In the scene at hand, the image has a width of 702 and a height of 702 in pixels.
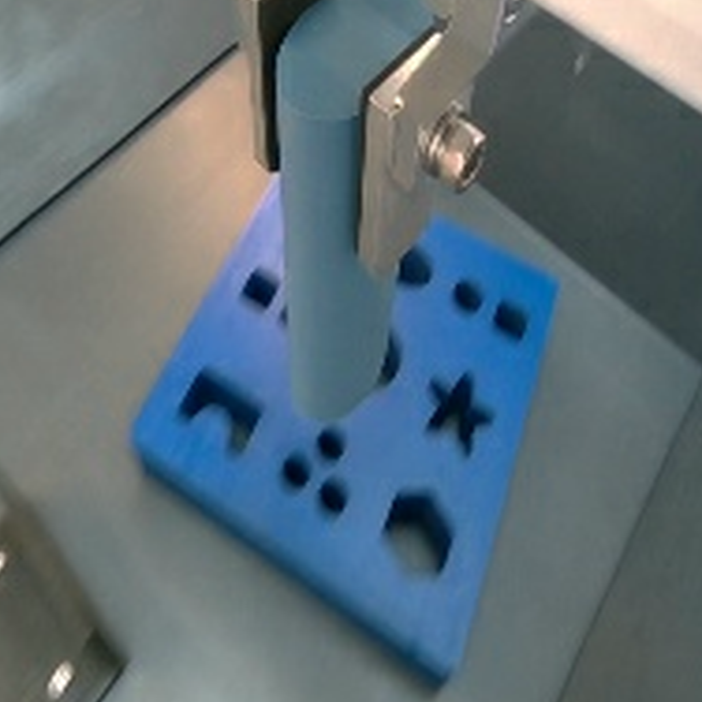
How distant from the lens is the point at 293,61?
12.4cm

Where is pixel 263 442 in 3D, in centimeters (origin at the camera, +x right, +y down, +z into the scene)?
(-5.8, 4.4, 38.1)

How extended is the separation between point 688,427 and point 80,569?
446 millimetres

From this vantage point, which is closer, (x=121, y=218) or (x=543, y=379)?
(x=543, y=379)

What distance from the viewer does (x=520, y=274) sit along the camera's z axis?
446 mm

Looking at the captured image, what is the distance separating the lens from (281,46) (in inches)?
5.01

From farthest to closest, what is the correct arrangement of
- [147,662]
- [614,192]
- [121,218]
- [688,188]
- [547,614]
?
1. [121,218]
2. [614,192]
3. [688,188]
4. [547,614]
5. [147,662]

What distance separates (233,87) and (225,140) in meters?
0.06

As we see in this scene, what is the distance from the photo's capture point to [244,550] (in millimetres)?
403

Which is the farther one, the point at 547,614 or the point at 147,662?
the point at 547,614

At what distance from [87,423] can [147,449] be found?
3.40 inches

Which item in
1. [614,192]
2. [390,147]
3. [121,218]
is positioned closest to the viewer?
[390,147]

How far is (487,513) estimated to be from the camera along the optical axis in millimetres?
374

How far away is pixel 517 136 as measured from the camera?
1.645ft

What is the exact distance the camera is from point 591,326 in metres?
0.49

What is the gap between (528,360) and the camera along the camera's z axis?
418 mm

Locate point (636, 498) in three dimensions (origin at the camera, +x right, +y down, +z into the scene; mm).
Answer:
(205, 79, 439)

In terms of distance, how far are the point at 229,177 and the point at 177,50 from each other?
0.418 feet

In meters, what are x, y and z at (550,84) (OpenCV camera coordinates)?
(0.159, -0.161, 0.467)

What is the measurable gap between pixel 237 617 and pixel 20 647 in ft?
0.45

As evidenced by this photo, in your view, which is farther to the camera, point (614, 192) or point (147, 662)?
point (614, 192)

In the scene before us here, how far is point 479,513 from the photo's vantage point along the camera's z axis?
37.3cm

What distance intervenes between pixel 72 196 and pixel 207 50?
180 mm
